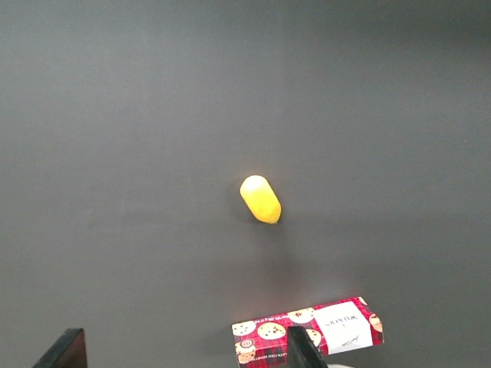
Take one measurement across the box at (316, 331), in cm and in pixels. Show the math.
True size ~ 25.2 cm
Endpoints: (234, 349), (378, 318)
Size in the image = sqrt((378 - 234)**2 + (349 - 318)**2) = 147 px
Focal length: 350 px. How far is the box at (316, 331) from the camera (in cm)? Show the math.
Depth = focal length * true size / size in the image = 350 * 25.2 / 147 = 60.0 cm
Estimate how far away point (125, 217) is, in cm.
58.8
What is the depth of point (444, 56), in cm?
53.5
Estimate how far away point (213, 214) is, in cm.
58.7
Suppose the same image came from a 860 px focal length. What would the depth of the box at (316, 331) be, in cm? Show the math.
Depth = focal length * true size / size in the image = 860 * 25.2 / 147 = 147.4 cm
